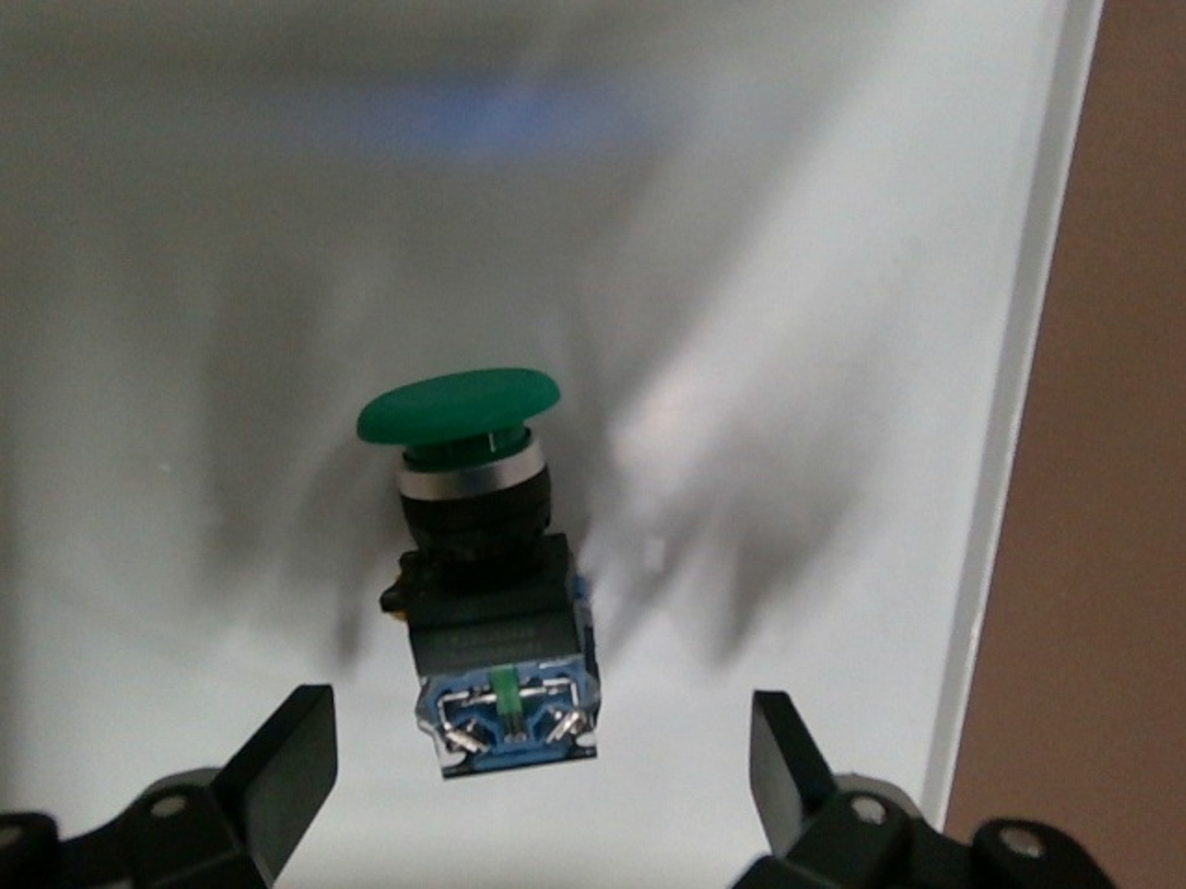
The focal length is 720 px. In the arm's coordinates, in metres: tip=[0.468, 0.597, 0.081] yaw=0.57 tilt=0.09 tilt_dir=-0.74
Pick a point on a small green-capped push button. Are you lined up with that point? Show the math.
Small green-capped push button: at (451, 421)
Spot straight below the gripper: (550, 708)
Error right in the image: about -0.015 m
Error up in the image: about 0.070 m
Image right, in the arm's axes = (cos(yaw), sin(yaw)) = (cos(0.57), sin(0.57)) = (0.842, 0.540)
Image up, in the arm's axes = (-sin(yaw), cos(yaw)) = (-0.540, 0.842)
Move = error right * image right + error up * image up = -0.015 * (0.842, 0.540) + 0.070 * (-0.540, 0.842) = (-0.050, 0.051) m
New position = tip + move = (0.468, 0.597) + (-0.050, 0.051) = (0.418, 0.648) m
Distance to move = sqrt((-0.050)^2 + 0.051^2) = 0.071 m
Lined up (within 0.02 m)? 0.071 >= 0.02, so no
